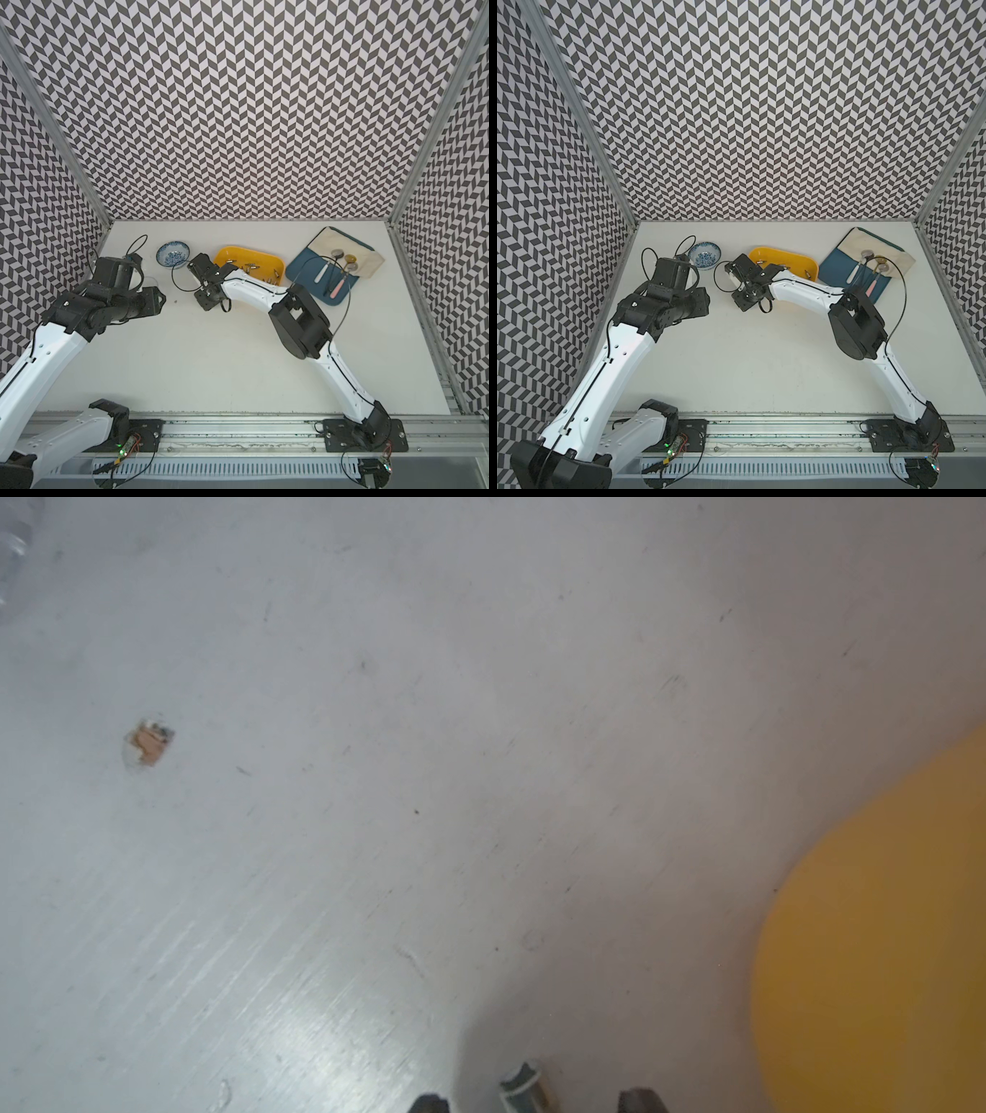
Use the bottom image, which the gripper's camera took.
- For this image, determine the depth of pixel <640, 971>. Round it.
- Estimated at 0.10 m.
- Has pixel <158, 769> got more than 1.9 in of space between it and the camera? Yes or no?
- yes
